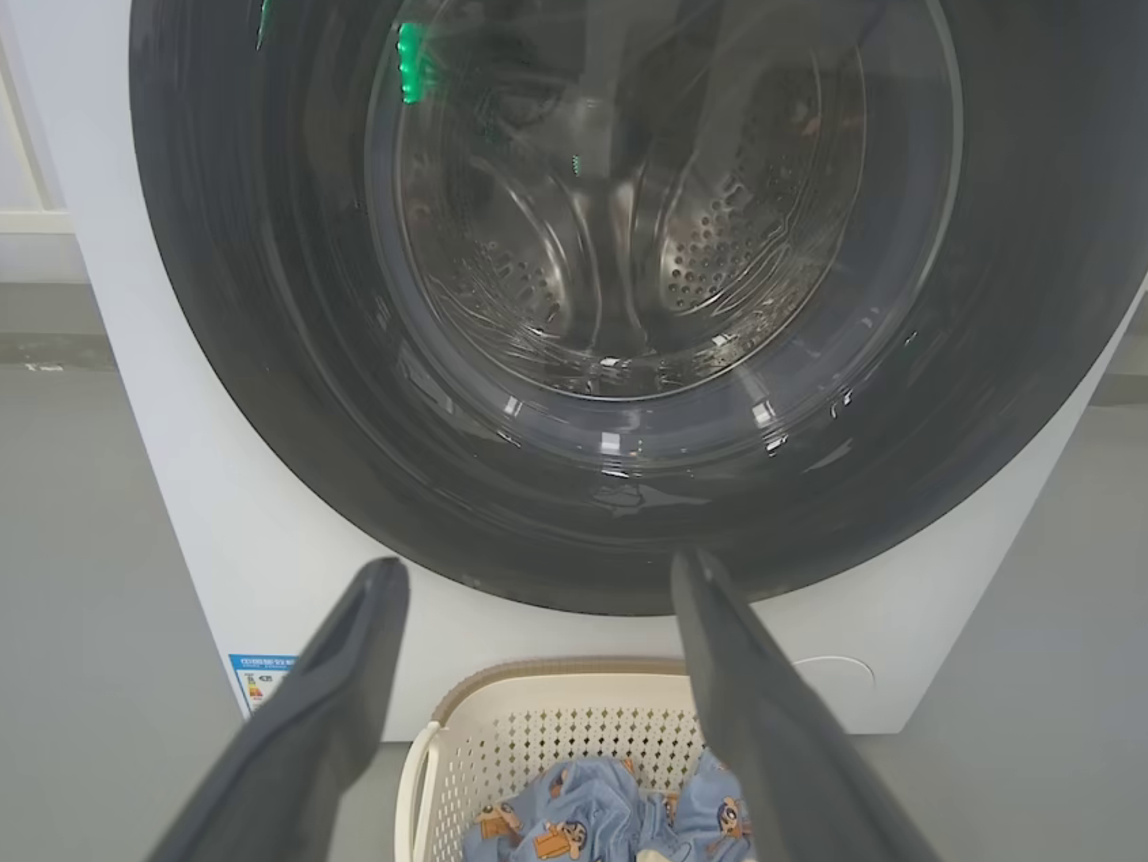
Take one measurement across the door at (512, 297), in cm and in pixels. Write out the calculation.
True size ≈ 45.9 cm
Opposite edges: (178, 297), (1132, 297)
Apparent size = 1132 − 178 = 954 px
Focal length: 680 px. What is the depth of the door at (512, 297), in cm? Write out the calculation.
Distance from the camera = focal length × true size ÷ apparent size = 680 × 45.9 ÷ 954 = 32.7 cm
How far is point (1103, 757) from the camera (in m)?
0.599
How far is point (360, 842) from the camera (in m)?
0.508
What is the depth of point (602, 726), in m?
0.525
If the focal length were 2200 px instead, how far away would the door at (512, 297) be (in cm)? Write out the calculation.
Distance from the camera = focal length × true size ÷ apparent size = 2200 × 45.9 ÷ 954 = 105.8 cm
